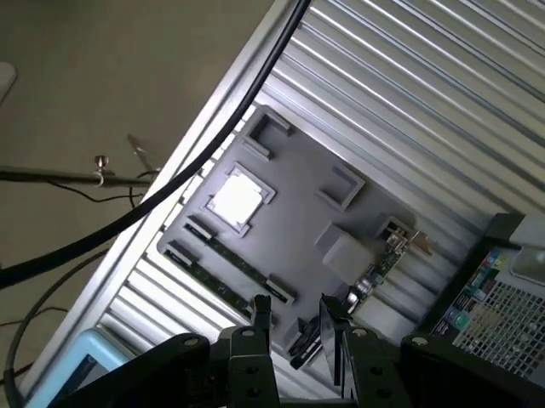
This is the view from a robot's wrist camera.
> Given 77 centimetres, is the ram located at (238, 263) nearer the camera than that? Answer yes or no.
Yes.
> Does the small square silver processor chip located at (234, 199) lie farther from the camera than pixel (145, 54)? Answer yes or no.
No.
> Report the depth value at the holder located at (297, 229).
The holder located at (297, 229) sits about 37.2 centimetres away.
> Tell me how far into the scene pixel (57, 85) sits, measured from the camera.
Its depth is about 129.5 centimetres.
> What's the depth to pixel (63, 64)?
Roughly 129.2 centimetres.
> From where this photo was taken, how far away is pixel (295, 282)?
It's roughly 37.1 centimetres from the lens.
> whether pixel (306, 88) is farther from the viewer than pixel (192, 99)
Answer yes or no.
No.
